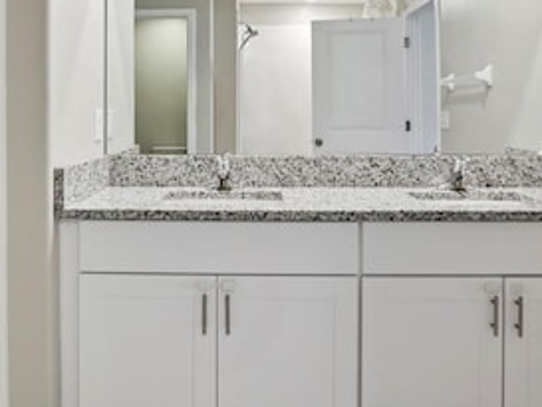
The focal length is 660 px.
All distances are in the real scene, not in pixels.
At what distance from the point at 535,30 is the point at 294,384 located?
1632mm

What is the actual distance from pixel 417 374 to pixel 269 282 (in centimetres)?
54

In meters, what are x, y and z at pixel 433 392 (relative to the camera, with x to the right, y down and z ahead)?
(0.50, 0.57, 2.13)

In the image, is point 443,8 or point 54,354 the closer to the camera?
point 54,354

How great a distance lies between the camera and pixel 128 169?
260 cm

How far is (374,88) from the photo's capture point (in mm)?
2628

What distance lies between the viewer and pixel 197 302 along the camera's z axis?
210cm

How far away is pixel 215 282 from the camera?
2.09 meters

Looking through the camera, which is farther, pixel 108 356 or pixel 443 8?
pixel 443 8

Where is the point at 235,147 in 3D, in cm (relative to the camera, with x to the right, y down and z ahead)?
(-15, -23, 263)

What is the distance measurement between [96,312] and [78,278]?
0.39 ft

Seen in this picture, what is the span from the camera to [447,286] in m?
2.10

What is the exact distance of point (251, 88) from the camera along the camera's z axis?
262 centimetres

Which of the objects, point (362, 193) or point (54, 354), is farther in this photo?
point (362, 193)

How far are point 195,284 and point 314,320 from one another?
387 mm

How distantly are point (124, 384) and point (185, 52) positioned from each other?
4.15 ft

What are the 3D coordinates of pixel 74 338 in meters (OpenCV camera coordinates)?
(-0.62, 0.42, 2.11)

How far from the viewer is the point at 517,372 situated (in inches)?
83.9

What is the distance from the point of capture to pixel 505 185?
2632 millimetres

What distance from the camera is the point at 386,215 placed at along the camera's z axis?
6.69 ft

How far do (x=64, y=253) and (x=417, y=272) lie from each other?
1.11 metres
